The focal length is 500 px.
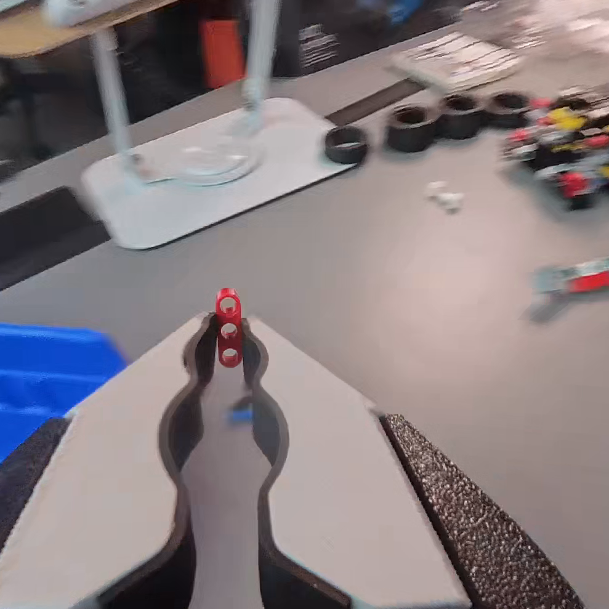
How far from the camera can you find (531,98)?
1.572ft

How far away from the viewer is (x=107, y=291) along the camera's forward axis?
35.8 cm

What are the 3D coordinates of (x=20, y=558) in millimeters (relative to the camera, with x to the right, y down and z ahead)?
(-40, 36, 60)

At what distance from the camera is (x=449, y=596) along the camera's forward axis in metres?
0.06

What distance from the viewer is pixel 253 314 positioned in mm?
331

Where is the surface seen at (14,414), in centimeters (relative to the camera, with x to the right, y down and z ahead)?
(-14.3, 5.5, 22.1)

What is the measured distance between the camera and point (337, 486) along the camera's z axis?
79 millimetres

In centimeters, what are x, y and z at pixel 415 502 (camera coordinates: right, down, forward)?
(1.7, 3.2, 7.8)

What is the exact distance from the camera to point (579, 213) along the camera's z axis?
0.38 metres

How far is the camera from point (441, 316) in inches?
12.64

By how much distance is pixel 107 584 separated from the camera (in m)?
0.06

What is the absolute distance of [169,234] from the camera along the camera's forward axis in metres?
0.40
